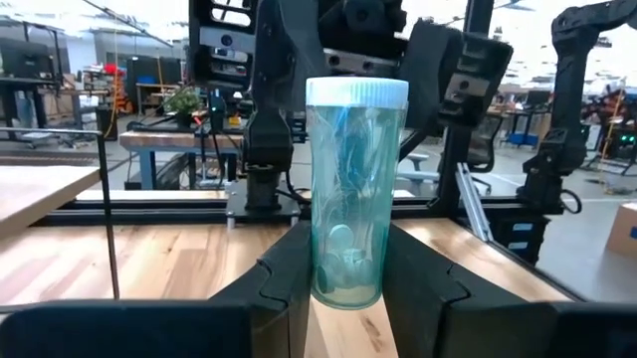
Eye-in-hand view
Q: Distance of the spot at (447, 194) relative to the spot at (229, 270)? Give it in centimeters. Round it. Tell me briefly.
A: They're about 43 centimetres apart.
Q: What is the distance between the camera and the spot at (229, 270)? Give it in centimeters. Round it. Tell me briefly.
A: 41 centimetres or so.
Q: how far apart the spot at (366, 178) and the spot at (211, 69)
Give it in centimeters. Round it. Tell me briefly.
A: I get 17 centimetres.
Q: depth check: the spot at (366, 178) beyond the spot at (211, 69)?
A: nope
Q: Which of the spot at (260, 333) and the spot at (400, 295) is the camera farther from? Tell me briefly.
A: The more distant is the spot at (400, 295).
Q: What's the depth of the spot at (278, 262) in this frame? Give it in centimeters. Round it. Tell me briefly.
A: It's about 7 centimetres away.
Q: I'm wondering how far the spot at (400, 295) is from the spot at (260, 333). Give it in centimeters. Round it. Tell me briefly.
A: 5 centimetres
